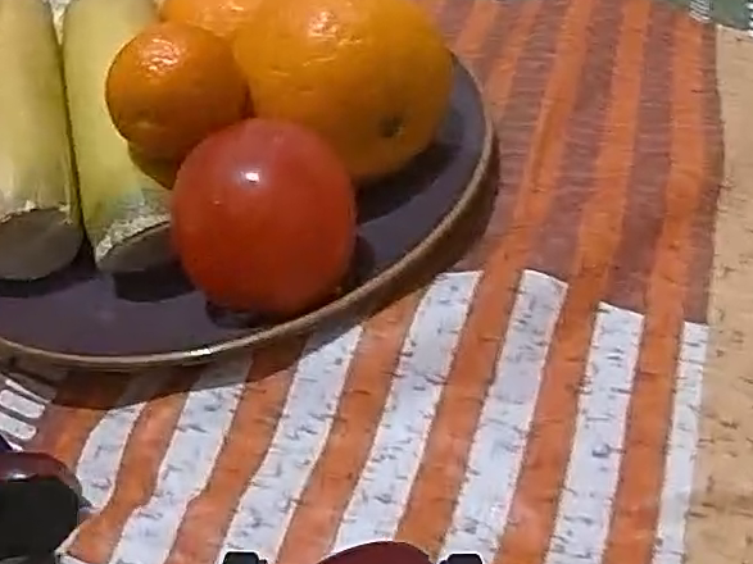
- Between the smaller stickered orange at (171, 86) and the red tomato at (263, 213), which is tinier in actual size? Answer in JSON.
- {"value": "smaller stickered orange"}
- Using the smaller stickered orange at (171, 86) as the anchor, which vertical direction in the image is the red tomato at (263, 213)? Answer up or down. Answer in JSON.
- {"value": "down"}
